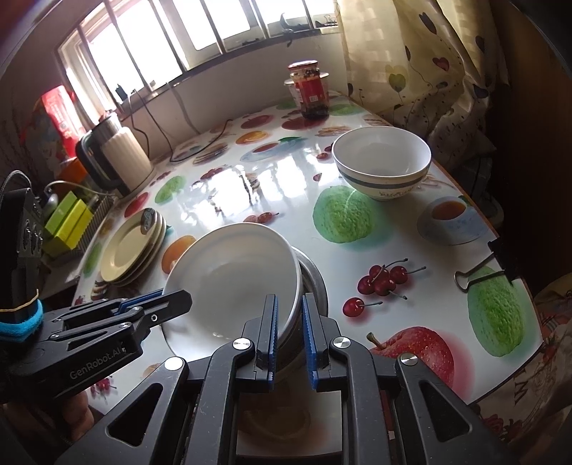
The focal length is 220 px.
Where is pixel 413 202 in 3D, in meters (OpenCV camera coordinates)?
(0.148, -0.047, 0.221)

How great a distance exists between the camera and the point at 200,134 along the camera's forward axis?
25.28 inches

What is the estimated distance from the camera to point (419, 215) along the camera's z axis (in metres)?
0.209

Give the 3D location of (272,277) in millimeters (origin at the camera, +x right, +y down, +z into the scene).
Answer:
(-9, 24, 156)

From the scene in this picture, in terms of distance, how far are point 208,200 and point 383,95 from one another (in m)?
0.502

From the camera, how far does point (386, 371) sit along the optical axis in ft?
0.213

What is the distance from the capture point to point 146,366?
0.613 ft

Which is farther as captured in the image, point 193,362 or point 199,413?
point 193,362

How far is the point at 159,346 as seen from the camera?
0.658 feet

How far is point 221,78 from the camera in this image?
1.685 feet

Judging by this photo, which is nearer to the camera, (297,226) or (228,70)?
(297,226)

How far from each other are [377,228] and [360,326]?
10.4cm

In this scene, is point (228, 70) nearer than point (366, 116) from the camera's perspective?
No

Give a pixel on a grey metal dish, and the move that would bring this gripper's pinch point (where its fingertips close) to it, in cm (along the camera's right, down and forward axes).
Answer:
(315,282), offset (1.9, -0.9, 2.2)

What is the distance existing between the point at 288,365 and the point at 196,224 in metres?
0.250

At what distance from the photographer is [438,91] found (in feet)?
1.172

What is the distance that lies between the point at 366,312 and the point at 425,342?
0.190 feet

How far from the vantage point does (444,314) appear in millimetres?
142
